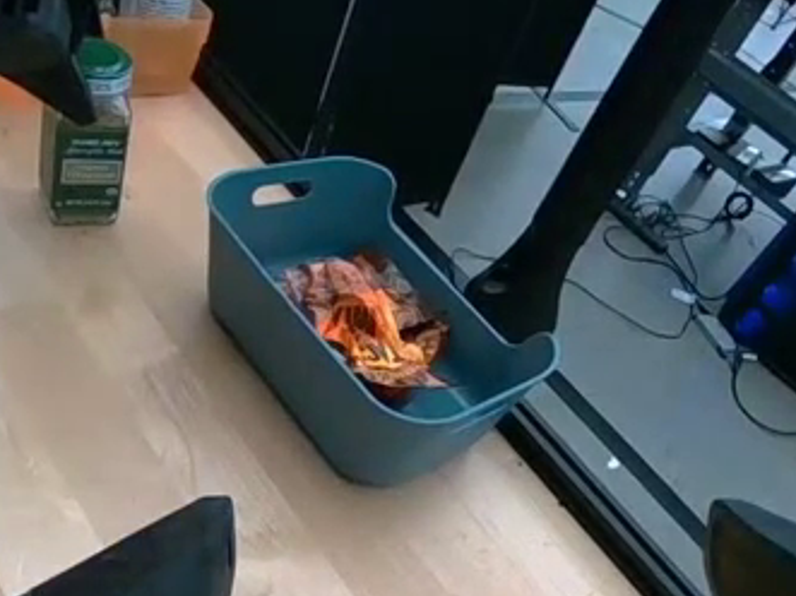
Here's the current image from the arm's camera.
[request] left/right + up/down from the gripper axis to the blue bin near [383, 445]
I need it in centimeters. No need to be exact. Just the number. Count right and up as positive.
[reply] [-2, -11]
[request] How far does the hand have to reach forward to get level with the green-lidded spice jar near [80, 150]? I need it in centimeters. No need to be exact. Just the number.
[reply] 38
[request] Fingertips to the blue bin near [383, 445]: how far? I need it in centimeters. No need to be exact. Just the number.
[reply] 29
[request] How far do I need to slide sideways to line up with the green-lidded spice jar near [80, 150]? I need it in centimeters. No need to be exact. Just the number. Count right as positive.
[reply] -20
